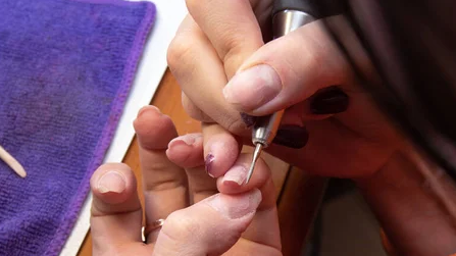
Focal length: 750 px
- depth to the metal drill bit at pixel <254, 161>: 27.1 cm
